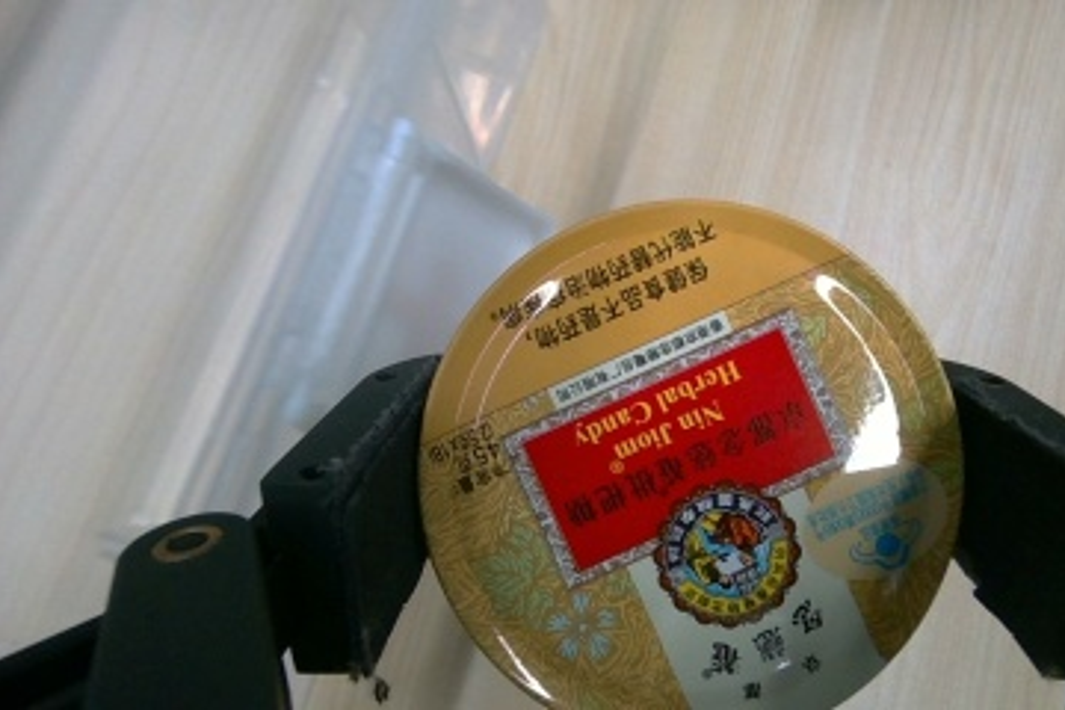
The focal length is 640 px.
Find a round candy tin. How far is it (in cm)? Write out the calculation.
Location: (693, 439)
Edge pixels: (421, 454), (959, 454)
Size in pixels = 959 - 421 = 538 px
Actual size ~ 6.6 cm
Depth = focal length * actual size / size in pixels = 640 * 6.6 / 538 = 7.9 cm
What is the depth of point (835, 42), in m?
0.24
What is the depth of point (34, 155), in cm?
22.3
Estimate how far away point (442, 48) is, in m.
0.24
